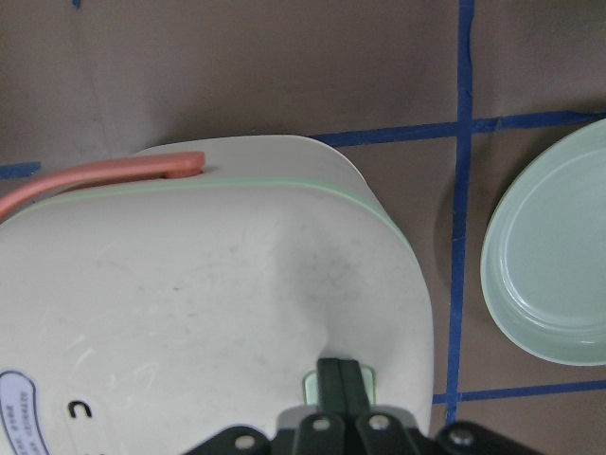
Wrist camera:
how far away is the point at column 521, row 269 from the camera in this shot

About 34 centimetres.

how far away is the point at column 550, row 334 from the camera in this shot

About 35 centimetres.

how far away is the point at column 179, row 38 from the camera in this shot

About 28 centimetres.

